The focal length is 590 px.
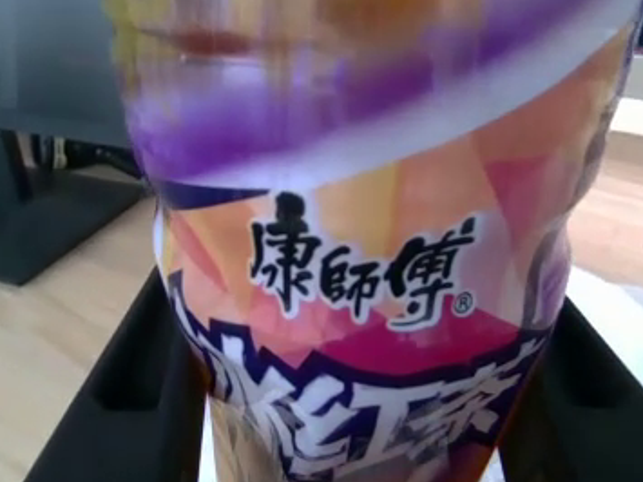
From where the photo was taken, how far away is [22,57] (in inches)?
18.05

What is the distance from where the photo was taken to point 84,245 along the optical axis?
51.8 centimetres

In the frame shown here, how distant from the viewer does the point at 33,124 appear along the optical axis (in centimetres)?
46.8

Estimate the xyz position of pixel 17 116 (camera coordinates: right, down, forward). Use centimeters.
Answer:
(-24.6, -10.0, 47.3)

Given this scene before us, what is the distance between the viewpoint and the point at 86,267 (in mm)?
489

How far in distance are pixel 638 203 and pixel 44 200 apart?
20.32 inches

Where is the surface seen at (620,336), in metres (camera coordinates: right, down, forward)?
(0.159, 0.051, 0.320)

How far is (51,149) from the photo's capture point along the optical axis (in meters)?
0.63

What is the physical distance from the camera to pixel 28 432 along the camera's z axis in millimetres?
335

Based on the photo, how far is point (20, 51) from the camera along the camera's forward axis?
0.46m

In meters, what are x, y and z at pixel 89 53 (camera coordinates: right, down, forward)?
(-0.172, -0.139, 0.437)

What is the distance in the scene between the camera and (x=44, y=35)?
448 millimetres

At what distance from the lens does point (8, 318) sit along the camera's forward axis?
0.43 m
